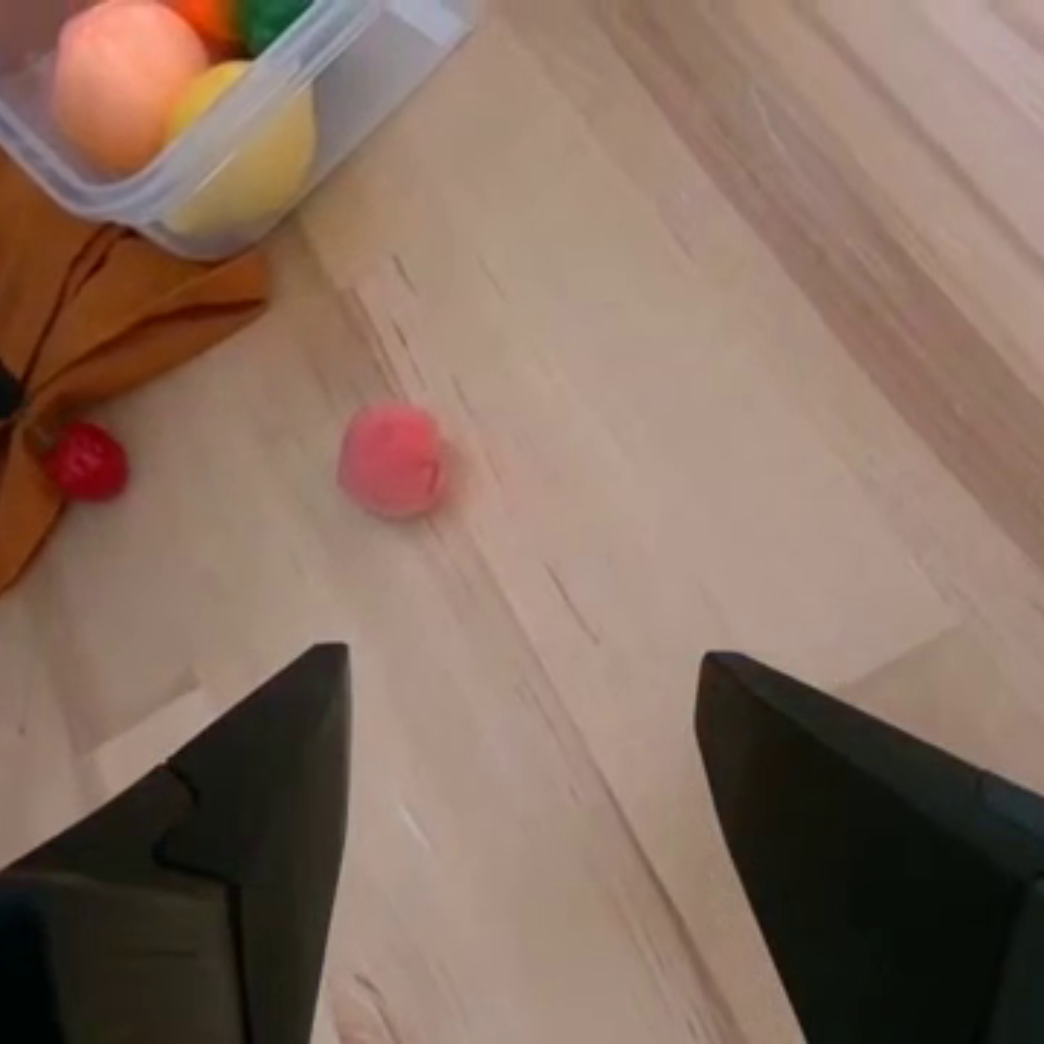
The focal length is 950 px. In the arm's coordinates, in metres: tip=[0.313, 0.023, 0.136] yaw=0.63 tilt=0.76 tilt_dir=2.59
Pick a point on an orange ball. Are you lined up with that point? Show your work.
Orange ball: at (129, 79)
Where the gripper would land, going straight down: (658, 780)
Error right in the image ≈ -0.137 m
Error up in the image ≈ 0.210 m
Image right, in the arm's axes = (cos(yaw), sin(yaw)) = (cos(0.63), sin(0.63)) = (0.808, 0.589)
Image up, in the arm's axes = (-sin(yaw), cos(yaw)) = (-0.589, 0.808)
Move = error right * image right + error up * image up = -0.137 * (0.808, 0.589) + 0.210 * (-0.589, 0.808) = (-0.234, 0.089) m
Goal = tip + move = (0.313, 0.023) + (-0.234, 0.089) = (0.079, 0.112) m
Length of the move = sqrt((-0.234)^2 + 0.089^2) = 0.250 m
Lined up (within 0.02 m)? 0.250 >= 0.02, so no
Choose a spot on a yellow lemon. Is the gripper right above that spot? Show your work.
Yellow lemon: at (239, 140)
Where the gripper would land, going straight down: (658, 780)
Error right in the image ≈ -0.090 m
Error up in the image ≈ 0.166 m
Image right, in the arm's axes = (cos(yaw), sin(yaw)) = (cos(0.63), sin(0.63)) = (0.808, 0.589)
Image up, in the arm's axes = (-sin(yaw), cos(yaw)) = (-0.589, 0.808)
Move = error right * image right + error up * image up = -0.090 * (0.808, 0.589) + 0.166 * (-0.589, 0.808) = (-0.170, 0.081) m
Goal = tip + move = (0.313, 0.023) + (-0.170, 0.081) = (0.143, 0.104) m
Length of the move = sqrt((-0.170)^2 + 0.081^2) = 0.188 m
Lined up (within 0.02 m)? 0.188 >= 0.02, so no
